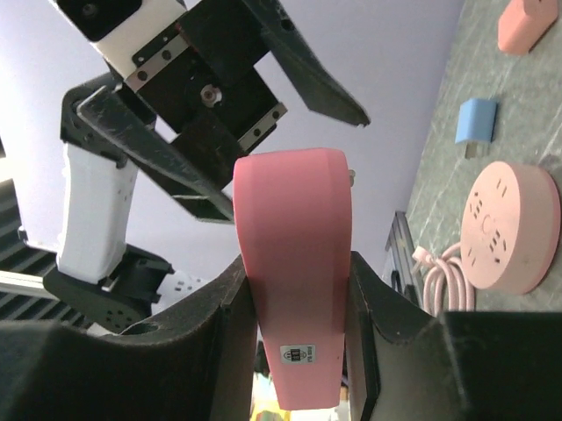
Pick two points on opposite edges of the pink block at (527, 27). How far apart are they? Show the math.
Real size ≈ 4.2 cm
Opposite edges: (498, 27), (548, 27)
Apparent size = 548 - 498 = 50 px
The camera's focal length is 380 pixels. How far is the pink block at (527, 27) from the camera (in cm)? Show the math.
Depth = focal length · real size / apparent size = 380 · 4.2 / 50 = 31.9 cm
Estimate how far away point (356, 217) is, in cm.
76.8
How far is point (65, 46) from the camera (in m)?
0.663
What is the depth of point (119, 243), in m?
0.446
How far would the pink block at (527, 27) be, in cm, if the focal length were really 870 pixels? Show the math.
Depth = focal length · real size / apparent size = 870 · 4.2 / 50 = 73.1 cm
